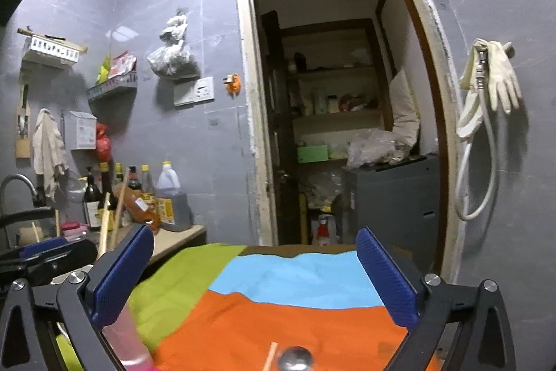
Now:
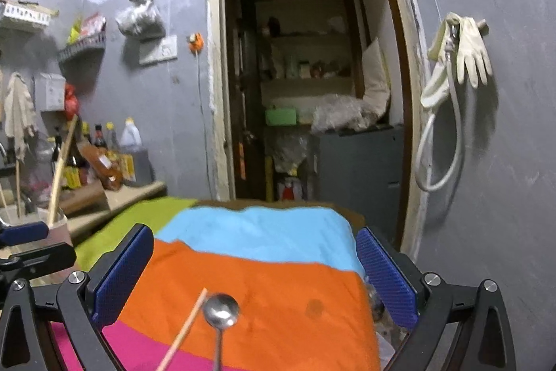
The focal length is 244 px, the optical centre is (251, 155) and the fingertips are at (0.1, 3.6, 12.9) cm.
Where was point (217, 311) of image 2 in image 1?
[293, 365]
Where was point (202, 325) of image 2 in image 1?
out of view
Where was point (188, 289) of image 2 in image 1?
[256, 343]
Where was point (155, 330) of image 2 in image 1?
out of view
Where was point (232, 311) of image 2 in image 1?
[308, 362]
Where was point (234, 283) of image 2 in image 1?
[302, 334]
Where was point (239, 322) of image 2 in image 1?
out of view
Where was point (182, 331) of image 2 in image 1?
out of view
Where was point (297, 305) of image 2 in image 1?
[367, 349]
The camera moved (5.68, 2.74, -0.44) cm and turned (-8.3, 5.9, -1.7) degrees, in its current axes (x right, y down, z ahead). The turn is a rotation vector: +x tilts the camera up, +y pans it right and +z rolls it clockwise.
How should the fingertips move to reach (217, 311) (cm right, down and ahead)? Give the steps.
Same point in image 1: (293, 365)
Lens distortion: too large to triangulate
Estimated depth ≈ 23.3 cm
Right of the camera ≈ -3.9 cm
Down from the camera ≈ 17.7 cm
From the fingertips = (right, down, depth) - fingertips = (-3.9, 17.7, 23.3) - (0.1, 3.6, 12.9) = (-4.0, 14.1, 10.4) cm
Would the fingertips close on that exact spot? no
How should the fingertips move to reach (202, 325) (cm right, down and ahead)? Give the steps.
Same point in image 1: out of view, so can't triangulate
Estimated depth ≈ 22.4 cm
Right of the camera ≈ -5.6 cm
Down from the camera ≈ 19.4 cm
From the fingertips = (right, down, depth) - fingertips = (-5.6, 19.4, 22.4) - (0.1, 3.6, 12.9) = (-5.7, 15.8, 9.5) cm
Would the fingertips close on that exact spot? no
